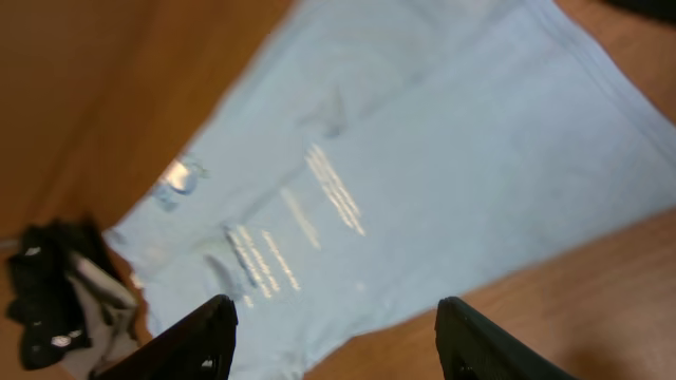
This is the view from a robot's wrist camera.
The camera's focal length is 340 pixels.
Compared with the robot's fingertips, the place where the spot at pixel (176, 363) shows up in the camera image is lower.
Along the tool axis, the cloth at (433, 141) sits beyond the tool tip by 25 cm.
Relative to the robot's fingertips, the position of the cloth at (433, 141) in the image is higher.
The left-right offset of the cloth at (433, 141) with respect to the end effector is 9 cm to the right.
